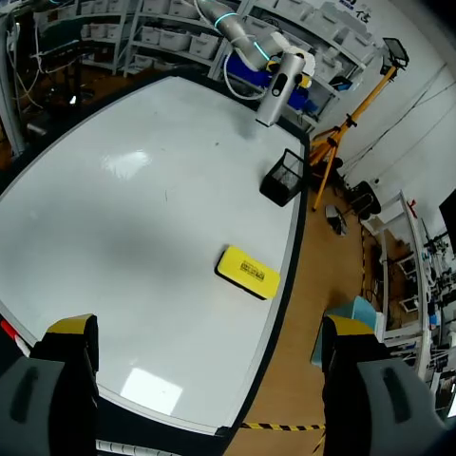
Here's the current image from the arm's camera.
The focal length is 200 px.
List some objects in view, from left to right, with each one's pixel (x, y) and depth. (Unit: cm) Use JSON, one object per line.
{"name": "yellow whiteboard eraser", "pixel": [235, 266], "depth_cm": 30.9}
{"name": "black mesh pen holder", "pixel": [286, 180], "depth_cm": 38.0}
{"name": "yellow tripod", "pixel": [326, 143], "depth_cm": 154.5}

